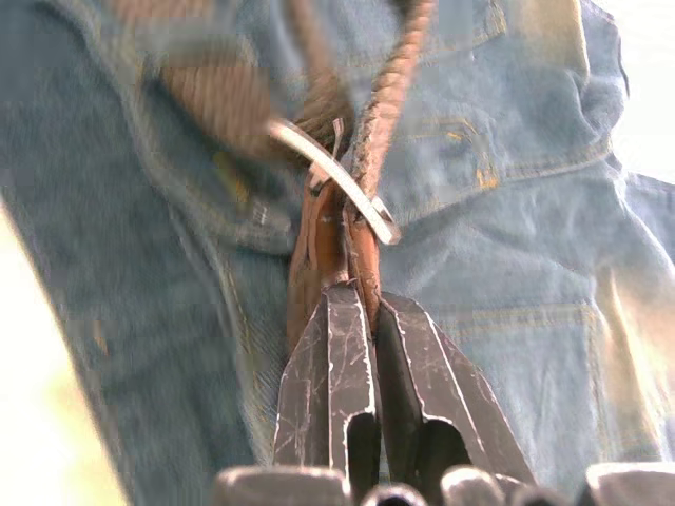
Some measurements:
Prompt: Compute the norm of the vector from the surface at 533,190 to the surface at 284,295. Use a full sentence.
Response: Measured point to point, the surface at 533,190 and the surface at 284,295 are 7.0 in apart.

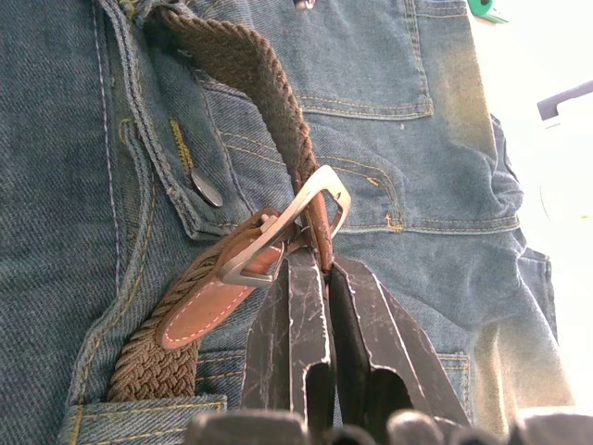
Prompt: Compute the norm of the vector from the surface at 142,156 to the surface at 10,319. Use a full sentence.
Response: Measured point to point, the surface at 142,156 and the surface at 10,319 are 2.5 in apart.

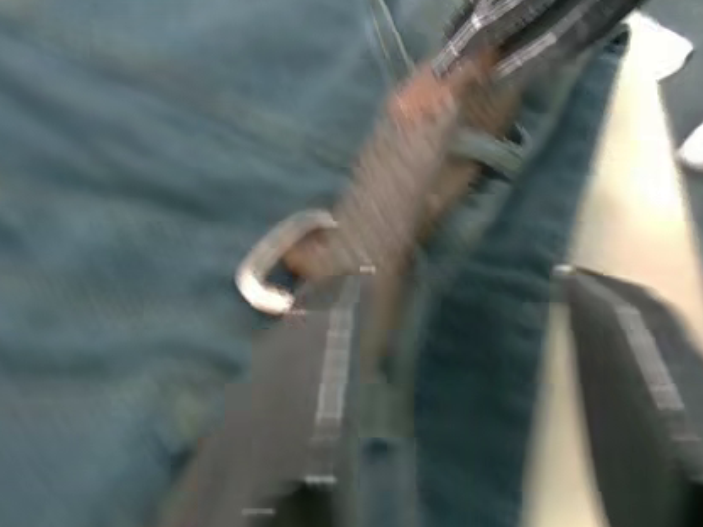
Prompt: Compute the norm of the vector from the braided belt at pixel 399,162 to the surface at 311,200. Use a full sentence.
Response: Measured point to point, the braided belt at pixel 399,162 and the surface at 311,200 are 3.5 in apart.

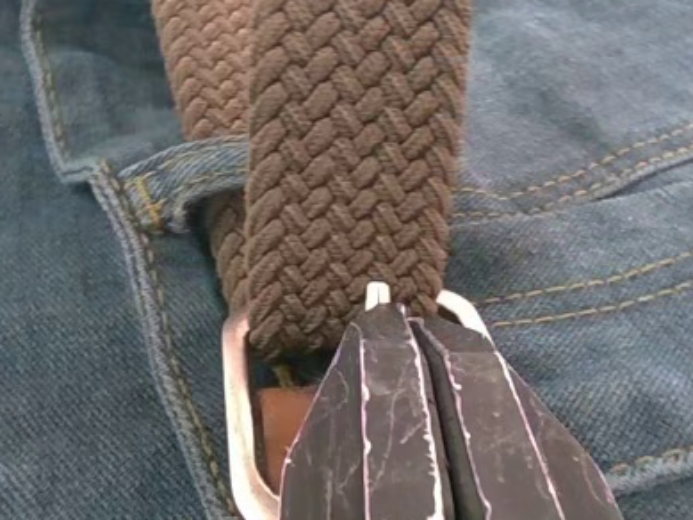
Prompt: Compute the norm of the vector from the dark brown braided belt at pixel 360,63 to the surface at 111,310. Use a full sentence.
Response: Measured point to point, the dark brown braided belt at pixel 360,63 and the surface at 111,310 are 2.7 in apart.

